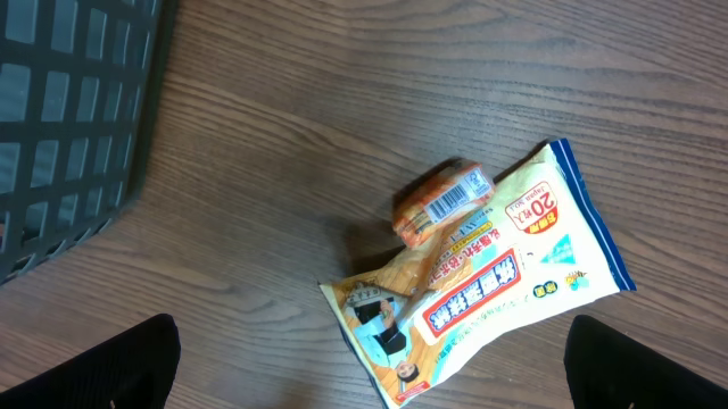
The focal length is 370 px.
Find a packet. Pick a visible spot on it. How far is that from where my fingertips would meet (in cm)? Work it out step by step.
Where the fingertips would meet: pixel (362, 336), depth ≈ 9.5 cm
Packet: pixel (516, 261), depth ≈ 28.2 cm
Forward = object depth - fingertip depth = 28.2 - 9.5 = 18.7 cm
Right of the fingertips ≈ 11.6 cm
Down from the fingertips ≈ 0.9 cm
Straight-line distance = √(forward² + right² + down²) = √(18.7² + 11.6² + 0.9²) = 22.0 cm
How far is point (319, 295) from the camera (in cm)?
32.9
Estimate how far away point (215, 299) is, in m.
0.338
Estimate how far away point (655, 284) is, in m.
0.307
